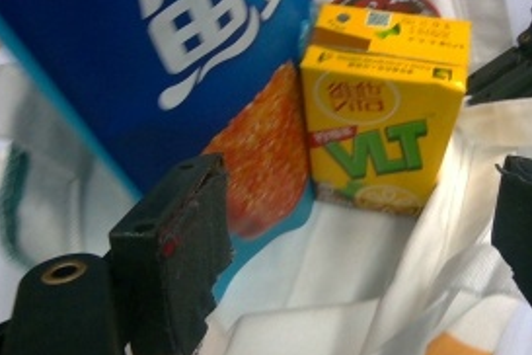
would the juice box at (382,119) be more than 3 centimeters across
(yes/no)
yes
